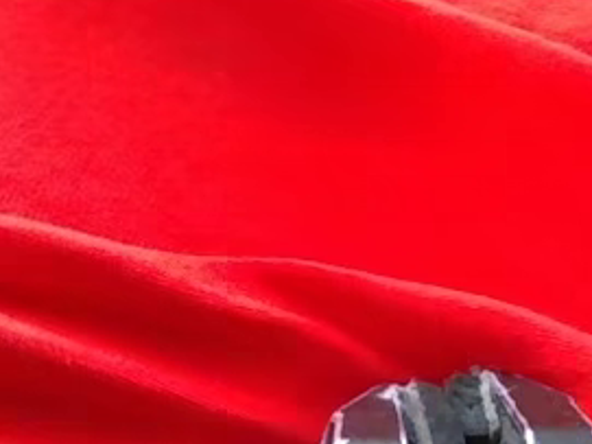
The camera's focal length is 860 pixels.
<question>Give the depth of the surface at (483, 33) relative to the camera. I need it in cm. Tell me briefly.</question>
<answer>Maybe 12.1cm.</answer>
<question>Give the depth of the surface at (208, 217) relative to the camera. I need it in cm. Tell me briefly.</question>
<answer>Maybe 11.8cm.</answer>
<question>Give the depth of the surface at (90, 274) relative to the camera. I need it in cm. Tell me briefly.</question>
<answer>Maybe 10.6cm.</answer>
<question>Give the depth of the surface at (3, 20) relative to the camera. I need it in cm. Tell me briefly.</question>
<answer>Maybe 14.5cm.</answer>
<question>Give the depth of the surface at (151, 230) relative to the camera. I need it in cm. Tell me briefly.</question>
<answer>Maybe 11.8cm.</answer>
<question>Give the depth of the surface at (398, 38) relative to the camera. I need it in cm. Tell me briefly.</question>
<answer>Maybe 12.3cm.</answer>
